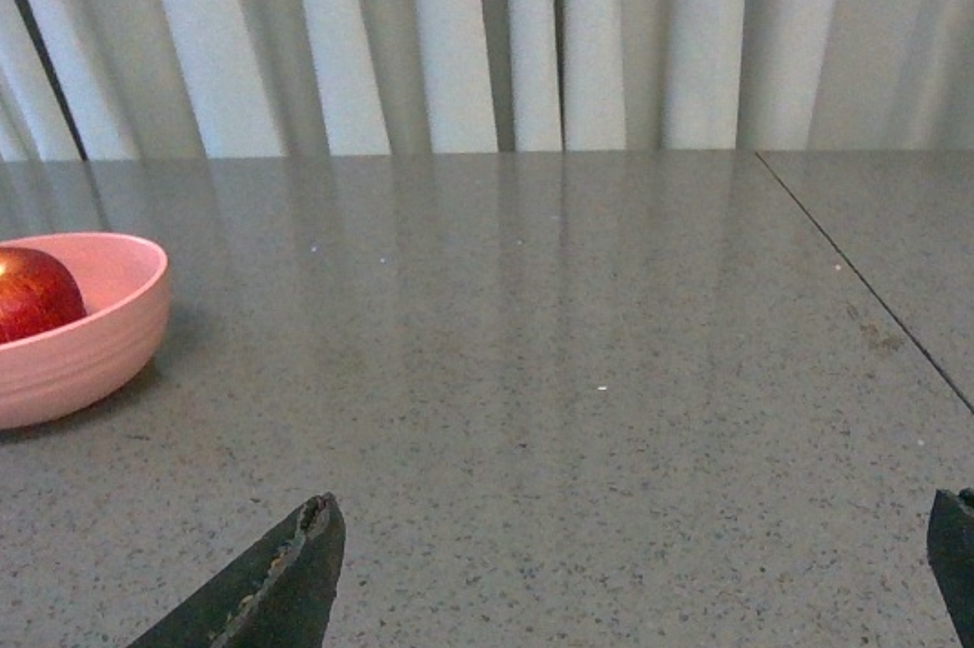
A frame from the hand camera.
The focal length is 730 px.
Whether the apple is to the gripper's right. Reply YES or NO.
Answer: NO
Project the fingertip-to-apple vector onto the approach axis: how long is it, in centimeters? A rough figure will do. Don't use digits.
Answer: twenty-two centimetres
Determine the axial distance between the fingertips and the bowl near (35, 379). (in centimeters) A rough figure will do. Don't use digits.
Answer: seventeen centimetres
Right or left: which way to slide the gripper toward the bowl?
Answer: left
